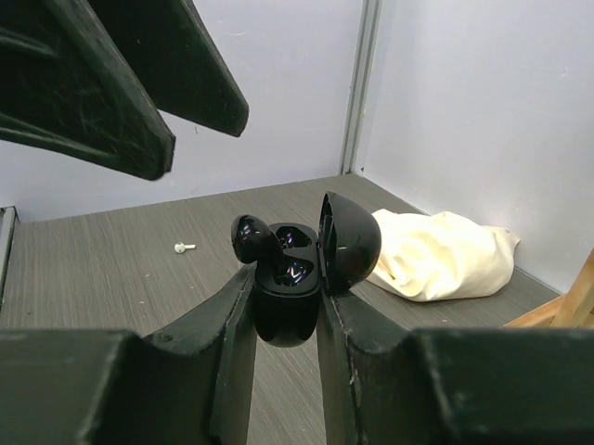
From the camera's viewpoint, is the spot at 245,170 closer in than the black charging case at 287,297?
no
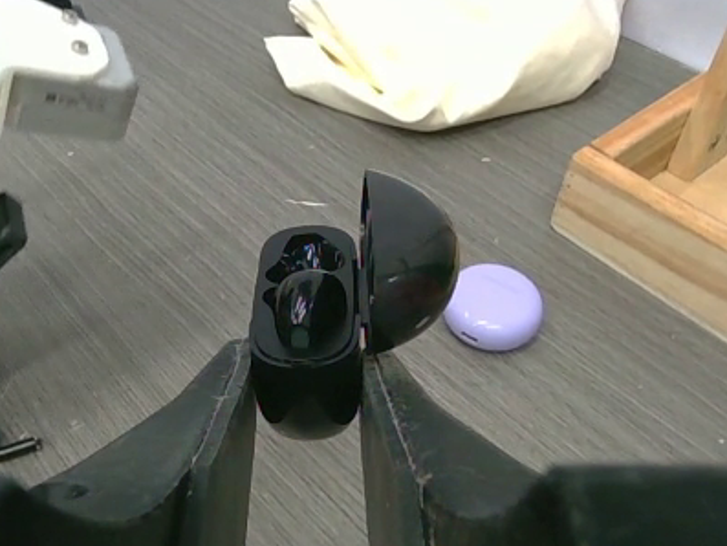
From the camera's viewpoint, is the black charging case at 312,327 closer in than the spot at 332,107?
yes
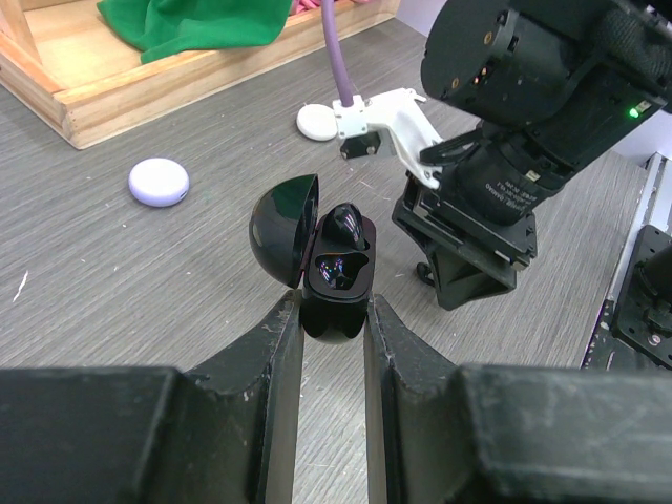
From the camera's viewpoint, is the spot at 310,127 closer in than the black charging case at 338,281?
no
